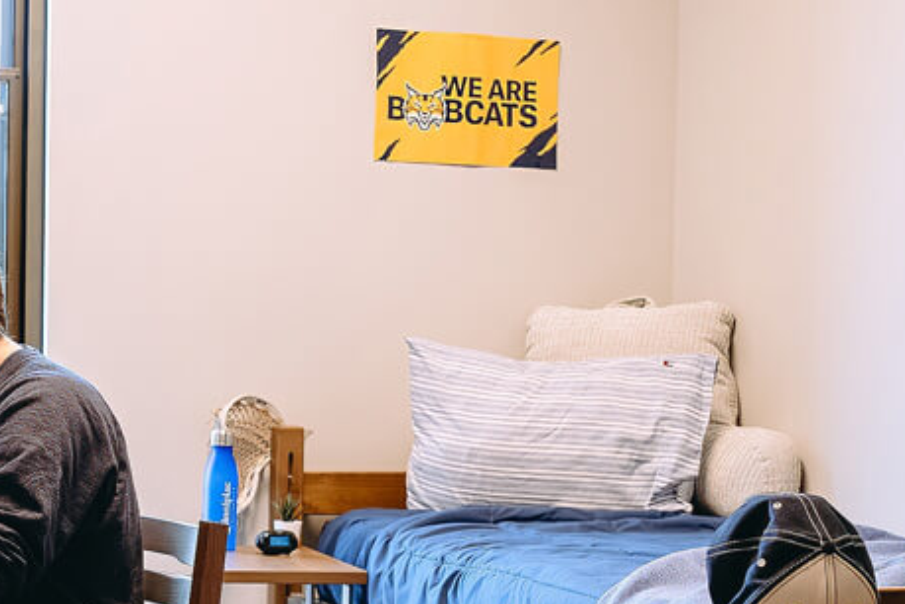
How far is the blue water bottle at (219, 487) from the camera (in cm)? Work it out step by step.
Opposite edges: (220, 426), (231, 548)
Actual size ≈ 26.6 cm
Size in pixels = √((231 - 220)² + (548 - 426)²) = 122 px
Focal length ≈ 1620 px
Distance = focal length · actual size / size in pixels = 1620 · 26.6 / 122 = 353.2 cm
